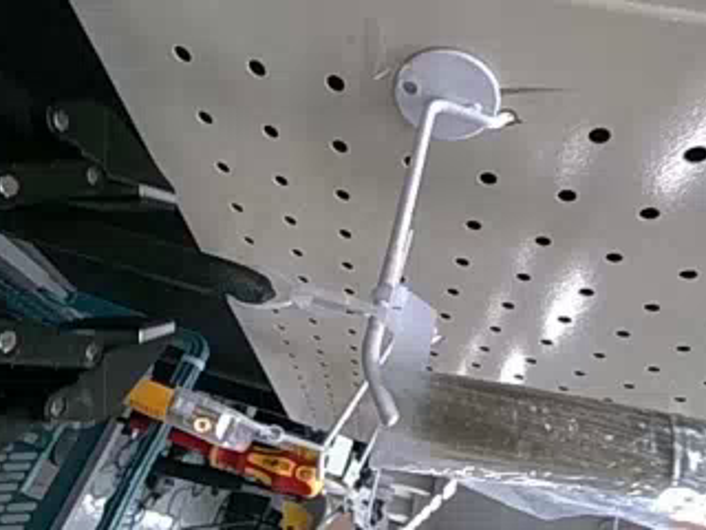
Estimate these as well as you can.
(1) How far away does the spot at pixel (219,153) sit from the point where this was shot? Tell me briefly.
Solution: Along the camera's viewing axis, the spot at pixel (219,153) is 21.4 cm out.
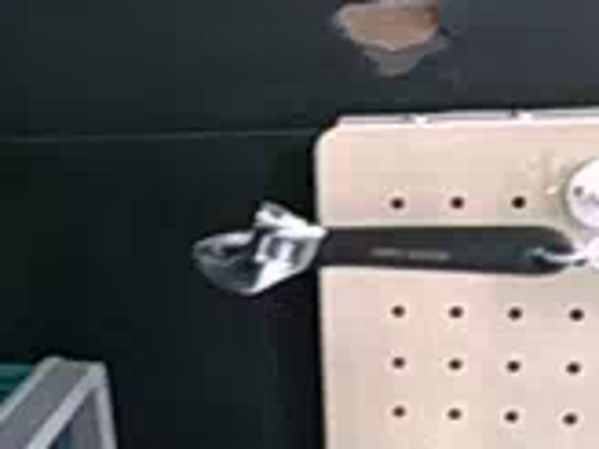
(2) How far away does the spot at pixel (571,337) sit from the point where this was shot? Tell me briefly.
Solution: Along the camera's viewing axis, the spot at pixel (571,337) is 41.2 cm out.
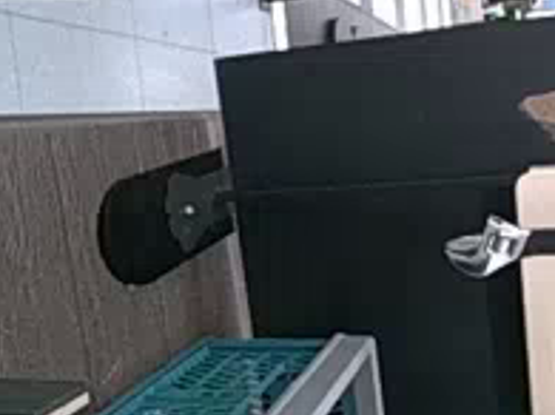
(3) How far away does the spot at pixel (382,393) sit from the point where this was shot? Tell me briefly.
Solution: Along the camera's viewing axis, the spot at pixel (382,393) is 57.1 cm out.
